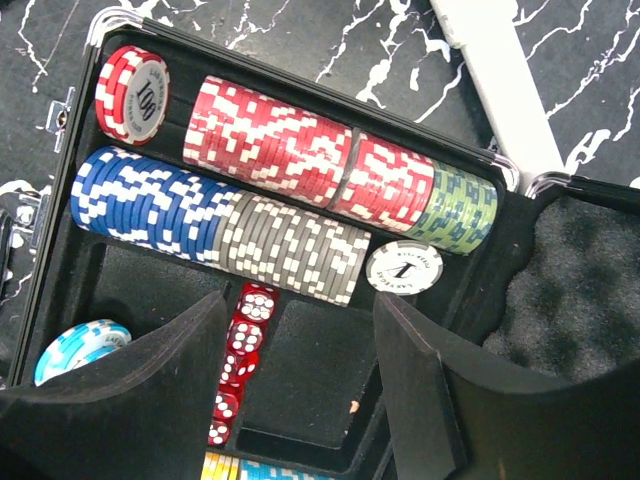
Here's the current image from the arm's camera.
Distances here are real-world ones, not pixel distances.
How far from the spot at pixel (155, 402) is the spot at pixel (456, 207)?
~0.161 metres

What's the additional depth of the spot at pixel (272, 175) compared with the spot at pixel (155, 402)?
~0.111 metres

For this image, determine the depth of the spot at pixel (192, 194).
~0.187 metres

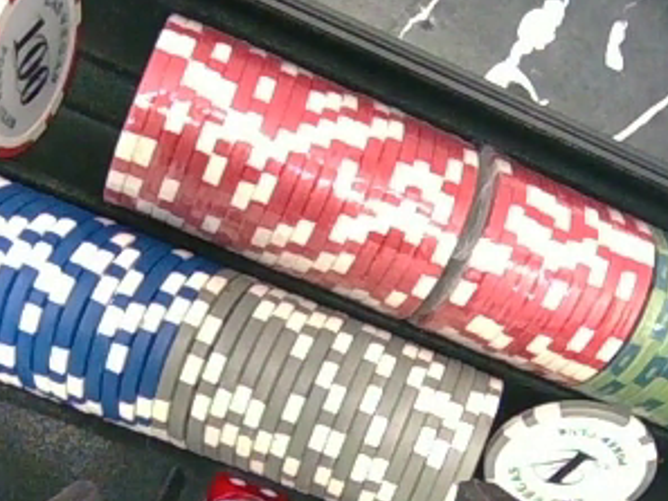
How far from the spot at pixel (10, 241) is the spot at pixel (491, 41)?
~0.122 metres

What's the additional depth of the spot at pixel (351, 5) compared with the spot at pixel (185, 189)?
~0.046 metres

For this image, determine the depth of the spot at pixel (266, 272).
~0.214 metres

